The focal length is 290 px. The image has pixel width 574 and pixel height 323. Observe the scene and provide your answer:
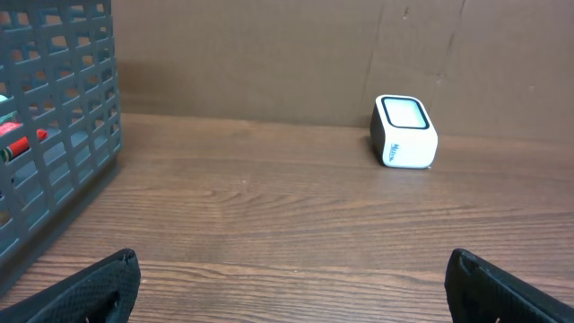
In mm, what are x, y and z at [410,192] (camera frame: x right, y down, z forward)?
(180, 44, 428)

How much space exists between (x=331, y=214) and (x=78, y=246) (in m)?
0.284

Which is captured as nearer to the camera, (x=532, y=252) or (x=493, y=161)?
(x=532, y=252)

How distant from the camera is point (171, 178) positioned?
1.370 feet

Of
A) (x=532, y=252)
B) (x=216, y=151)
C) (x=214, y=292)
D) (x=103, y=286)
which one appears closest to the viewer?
(x=103, y=286)

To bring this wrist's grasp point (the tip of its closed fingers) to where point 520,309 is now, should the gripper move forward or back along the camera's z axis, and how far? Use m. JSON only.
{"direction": "back", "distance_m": 0.033}

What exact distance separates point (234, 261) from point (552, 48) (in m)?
0.695

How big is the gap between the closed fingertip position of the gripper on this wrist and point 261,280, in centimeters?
20.6

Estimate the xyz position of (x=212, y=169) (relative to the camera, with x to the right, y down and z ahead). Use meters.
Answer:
(-0.116, 0.010, 0.444)

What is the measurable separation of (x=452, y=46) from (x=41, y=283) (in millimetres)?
696

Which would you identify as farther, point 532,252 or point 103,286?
point 532,252

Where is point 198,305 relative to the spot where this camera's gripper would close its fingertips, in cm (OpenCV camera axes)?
(-7.8, 9.2, 16.0)

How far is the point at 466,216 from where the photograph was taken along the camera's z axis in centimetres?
38.8

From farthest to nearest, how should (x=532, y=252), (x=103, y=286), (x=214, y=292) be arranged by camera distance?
(x=532, y=252), (x=214, y=292), (x=103, y=286)

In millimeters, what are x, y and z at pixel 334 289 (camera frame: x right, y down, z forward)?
(45, 122, 280)

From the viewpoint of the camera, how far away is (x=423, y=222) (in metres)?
0.372

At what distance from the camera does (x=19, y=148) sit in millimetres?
243

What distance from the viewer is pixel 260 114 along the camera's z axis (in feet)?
2.054

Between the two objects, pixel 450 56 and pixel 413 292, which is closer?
pixel 413 292

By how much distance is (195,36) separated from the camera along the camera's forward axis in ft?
1.807

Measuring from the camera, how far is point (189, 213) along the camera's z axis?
0.355 meters

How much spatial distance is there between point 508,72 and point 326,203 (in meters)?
0.490

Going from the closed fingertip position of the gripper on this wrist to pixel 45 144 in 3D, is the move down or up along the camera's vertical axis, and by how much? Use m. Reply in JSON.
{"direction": "up", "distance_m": 0.050}

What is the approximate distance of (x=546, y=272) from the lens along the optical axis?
1.034ft

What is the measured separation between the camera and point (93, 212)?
0.345 metres

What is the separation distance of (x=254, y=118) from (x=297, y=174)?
23.2 centimetres

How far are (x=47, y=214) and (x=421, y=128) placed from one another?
505 mm
